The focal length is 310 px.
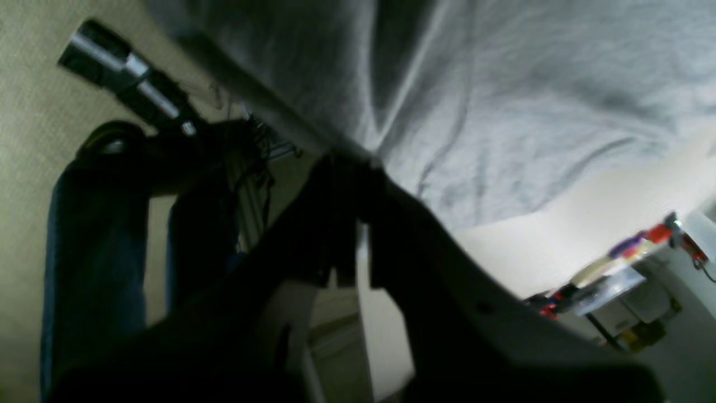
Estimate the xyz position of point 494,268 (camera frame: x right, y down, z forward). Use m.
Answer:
(0.187, 0.092, 0.423)

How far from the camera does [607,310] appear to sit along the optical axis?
122.02 inches

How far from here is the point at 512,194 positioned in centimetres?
24.7

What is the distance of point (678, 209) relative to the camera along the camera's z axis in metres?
0.652

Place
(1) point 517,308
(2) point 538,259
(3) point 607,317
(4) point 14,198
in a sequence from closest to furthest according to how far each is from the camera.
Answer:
(1) point 517,308
(2) point 538,259
(4) point 14,198
(3) point 607,317

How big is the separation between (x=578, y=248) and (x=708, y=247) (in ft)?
1.659

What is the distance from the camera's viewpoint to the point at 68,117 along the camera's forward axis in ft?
2.514

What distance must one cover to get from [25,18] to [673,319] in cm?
458.1

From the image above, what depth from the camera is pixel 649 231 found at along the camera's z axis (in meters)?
0.667

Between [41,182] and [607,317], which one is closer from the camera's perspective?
[41,182]

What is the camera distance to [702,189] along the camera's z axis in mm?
612

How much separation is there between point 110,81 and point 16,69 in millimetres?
214

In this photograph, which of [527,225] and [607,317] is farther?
[607,317]

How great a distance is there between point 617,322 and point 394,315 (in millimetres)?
3831

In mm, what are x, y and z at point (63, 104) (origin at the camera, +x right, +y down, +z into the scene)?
(-727, -240, 743)

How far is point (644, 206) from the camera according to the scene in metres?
0.512

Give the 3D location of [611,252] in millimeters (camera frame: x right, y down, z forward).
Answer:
(533, 107, 642)

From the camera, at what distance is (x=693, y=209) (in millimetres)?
726

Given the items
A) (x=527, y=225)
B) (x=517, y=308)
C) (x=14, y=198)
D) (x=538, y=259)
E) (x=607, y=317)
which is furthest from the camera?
(x=607, y=317)

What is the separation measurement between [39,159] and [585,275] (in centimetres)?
139.3

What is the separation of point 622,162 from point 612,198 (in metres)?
0.129

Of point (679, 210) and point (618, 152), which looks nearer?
point (618, 152)

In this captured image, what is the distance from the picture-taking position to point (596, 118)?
220 millimetres
